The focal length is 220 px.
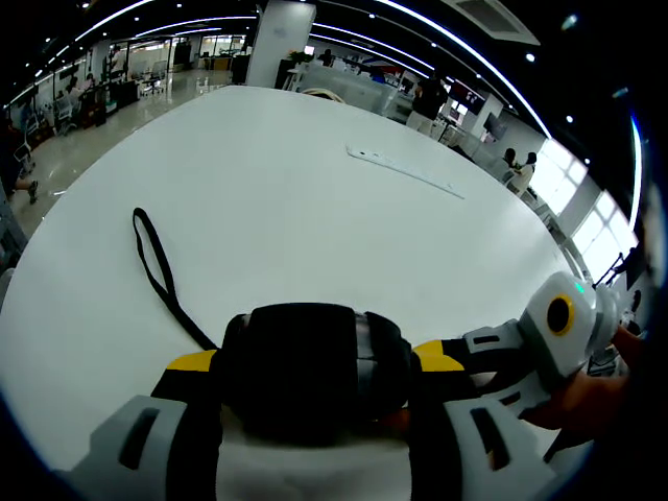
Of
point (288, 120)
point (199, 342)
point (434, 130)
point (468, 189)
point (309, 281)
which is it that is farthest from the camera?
point (434, 130)

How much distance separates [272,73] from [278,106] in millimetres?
4558

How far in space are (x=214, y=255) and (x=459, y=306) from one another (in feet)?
0.825

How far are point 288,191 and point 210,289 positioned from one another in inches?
5.78

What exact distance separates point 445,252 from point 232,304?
0.259m

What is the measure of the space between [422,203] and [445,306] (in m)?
0.194

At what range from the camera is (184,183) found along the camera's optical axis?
20.7cm

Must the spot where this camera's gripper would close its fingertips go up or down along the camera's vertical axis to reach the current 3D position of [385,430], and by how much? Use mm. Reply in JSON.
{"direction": "down", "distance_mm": 62}

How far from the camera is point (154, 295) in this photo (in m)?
0.127

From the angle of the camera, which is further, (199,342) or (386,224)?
(386,224)

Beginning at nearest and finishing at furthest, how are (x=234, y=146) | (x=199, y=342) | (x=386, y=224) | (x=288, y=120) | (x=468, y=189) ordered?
(x=199, y=342) → (x=386, y=224) → (x=234, y=146) → (x=288, y=120) → (x=468, y=189)

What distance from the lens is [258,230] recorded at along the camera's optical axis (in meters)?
0.195

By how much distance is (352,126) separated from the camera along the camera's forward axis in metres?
0.510

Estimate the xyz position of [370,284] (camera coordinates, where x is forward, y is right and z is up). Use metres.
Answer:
(0.192, 0.040, -0.025)

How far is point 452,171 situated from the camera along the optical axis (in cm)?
55.4

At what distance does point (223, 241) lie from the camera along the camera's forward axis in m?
0.176

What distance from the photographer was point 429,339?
170 millimetres

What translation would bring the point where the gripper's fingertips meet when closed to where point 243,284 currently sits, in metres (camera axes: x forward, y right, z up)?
(0.042, -0.065, 0.037)

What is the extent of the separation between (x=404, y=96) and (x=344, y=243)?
347.3 cm

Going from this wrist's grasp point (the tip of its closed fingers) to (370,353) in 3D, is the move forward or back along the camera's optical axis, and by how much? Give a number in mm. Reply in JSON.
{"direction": "back", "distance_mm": 44}

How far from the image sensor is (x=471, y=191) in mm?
503

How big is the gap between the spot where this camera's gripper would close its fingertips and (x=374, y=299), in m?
0.081

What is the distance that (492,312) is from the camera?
218 millimetres

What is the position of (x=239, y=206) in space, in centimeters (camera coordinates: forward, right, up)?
(20.7, -8.7, 5.0)

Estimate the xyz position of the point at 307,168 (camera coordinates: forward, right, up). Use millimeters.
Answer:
(291, -25, 122)

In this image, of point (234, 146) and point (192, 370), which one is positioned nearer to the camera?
point (192, 370)

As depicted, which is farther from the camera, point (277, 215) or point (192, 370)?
point (277, 215)
